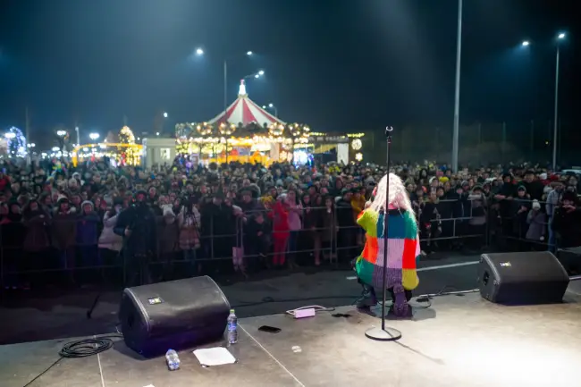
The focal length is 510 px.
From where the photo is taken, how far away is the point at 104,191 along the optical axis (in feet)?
38.7

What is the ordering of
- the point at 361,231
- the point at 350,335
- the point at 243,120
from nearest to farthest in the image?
the point at 350,335, the point at 361,231, the point at 243,120

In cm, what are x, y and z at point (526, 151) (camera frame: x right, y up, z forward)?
(1626, 289, 3488)

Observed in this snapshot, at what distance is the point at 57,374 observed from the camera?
4.80 metres

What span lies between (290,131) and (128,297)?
23.5m

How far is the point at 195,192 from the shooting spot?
11.3m

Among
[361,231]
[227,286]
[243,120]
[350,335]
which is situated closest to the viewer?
[350,335]

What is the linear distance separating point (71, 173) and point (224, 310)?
16174mm

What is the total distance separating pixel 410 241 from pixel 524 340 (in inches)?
65.7

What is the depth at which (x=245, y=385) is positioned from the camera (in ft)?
15.0

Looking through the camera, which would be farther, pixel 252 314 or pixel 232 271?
pixel 232 271

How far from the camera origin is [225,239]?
977cm

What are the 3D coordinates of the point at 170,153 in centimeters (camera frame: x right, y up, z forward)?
(-750, 251, 3164)

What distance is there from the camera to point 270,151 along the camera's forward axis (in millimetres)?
33469

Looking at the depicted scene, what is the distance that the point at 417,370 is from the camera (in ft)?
16.1

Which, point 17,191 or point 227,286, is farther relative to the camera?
point 17,191

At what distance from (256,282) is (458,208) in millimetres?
5478

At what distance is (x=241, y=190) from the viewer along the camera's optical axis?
35.9ft

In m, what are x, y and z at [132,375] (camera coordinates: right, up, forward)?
(-1.48, -1.71, 4.76)

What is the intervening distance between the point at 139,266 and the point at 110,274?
860mm

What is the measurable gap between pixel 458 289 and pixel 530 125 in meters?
29.9

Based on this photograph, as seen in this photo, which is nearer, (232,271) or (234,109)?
(232,271)

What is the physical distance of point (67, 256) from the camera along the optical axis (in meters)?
8.97
